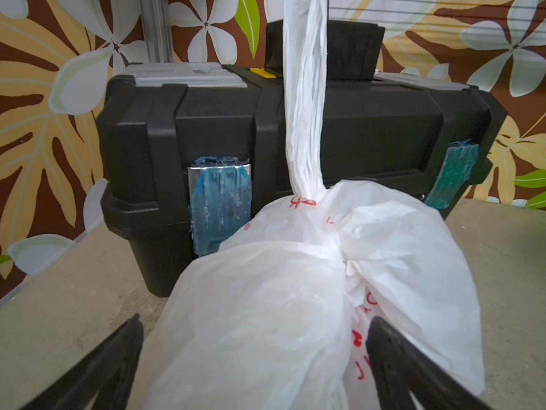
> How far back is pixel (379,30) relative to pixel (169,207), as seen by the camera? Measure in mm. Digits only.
68
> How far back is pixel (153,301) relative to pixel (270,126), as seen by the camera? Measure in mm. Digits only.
62
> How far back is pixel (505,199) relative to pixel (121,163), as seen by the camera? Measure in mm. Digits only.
364
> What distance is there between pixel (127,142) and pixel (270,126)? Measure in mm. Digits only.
92
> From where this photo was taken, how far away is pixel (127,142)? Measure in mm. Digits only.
133
